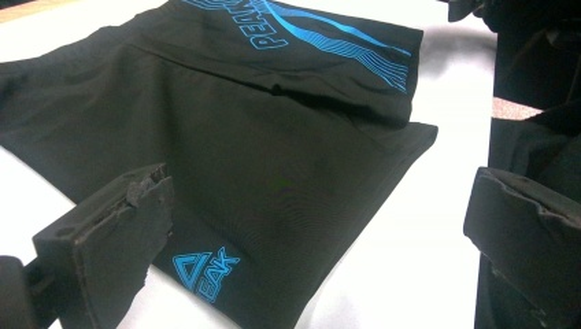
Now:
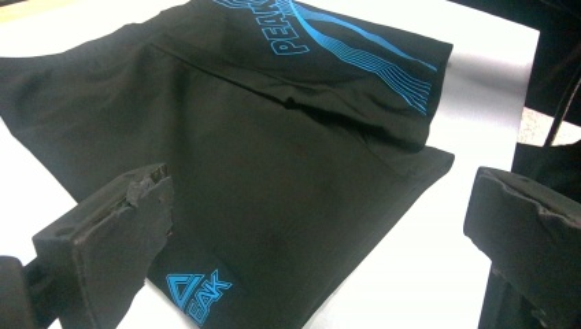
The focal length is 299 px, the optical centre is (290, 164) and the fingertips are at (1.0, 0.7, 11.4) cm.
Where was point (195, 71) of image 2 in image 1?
[178, 68]
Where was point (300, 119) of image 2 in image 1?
[288, 105]
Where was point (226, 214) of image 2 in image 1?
[226, 196]
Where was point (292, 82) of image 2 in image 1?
[276, 72]
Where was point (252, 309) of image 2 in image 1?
[263, 281]
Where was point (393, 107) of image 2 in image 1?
[376, 88]
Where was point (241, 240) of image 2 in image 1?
[244, 218]
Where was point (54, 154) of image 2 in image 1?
[39, 154]
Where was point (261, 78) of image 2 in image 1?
[244, 70]
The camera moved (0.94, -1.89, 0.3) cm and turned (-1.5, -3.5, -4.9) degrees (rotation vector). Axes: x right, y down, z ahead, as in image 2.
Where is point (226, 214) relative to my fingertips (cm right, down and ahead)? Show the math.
Same point in image 1: (226, 196)
Lens distortion: small
Without the rotation = (226, 196) rotated by (1.5, 3.5, 4.9) degrees = (243, 183)
Disparity in y = 183 - 214 = -31 px
Pixels from centre = 183 - 164 = 19 px
Depth = (focal length * move down - pixels from centre * move ahead) / disparity = (299 * (-1.89) - 19 * 0.3) / (-31) = (-565.11 - 5.7) / (-31) = -570.81 / (-31) = 18.4 cm
Right of the camera = (x - centre x) * depth / focal length = (226 - 290) * 18.4 / 299 = -3.9 cm
Down from the camera = (y - centre y) * depth / focal length = (214 - 164) * 18.4 / 299 = 3.1 cm
Offset = (right, down, depth) - fingertips = (-3.9, 3.1, 18.4) - (1.0, 0.7, 11.4) = (-4.9, 2.4, 7.0) cm
Would closing now pinch that exact spot? no
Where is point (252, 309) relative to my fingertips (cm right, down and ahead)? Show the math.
Same point in image 1: (263, 281)
Lens distortion: small
Without the rotation = (263, 281) rotated by (1.5, 3.5, 4.9) degrees = (272, 270)
Disparity in y = 270 - 309 = -39 px
Pixels from centre = 270 - 164 = 106 px
Depth = (focal length * move down - pixels from centre * move ahead) / disparity = (299 * (-1.89) - 106 * 0.3) / (-39) = (-565.11 - 31.8) / (-39) = -596.91 / (-39) = 15.3 cm
Right of the camera = (x - centre x) * depth / focal length = (252 - 290) * 15.3 / 299 = -1.9 cm
Down from the camera = (y - centre y) * depth / focal length = (309 - 164) * 15.3 / 299 = 7.4 cm
Offset = (right, down, depth) - fingertips = (-1.9, 7.4, 15.3) - (1.0, 0.7, 11.4) = (-2.9, 6.7, 3.9) cm
Would closing now pinch that exact spot? no
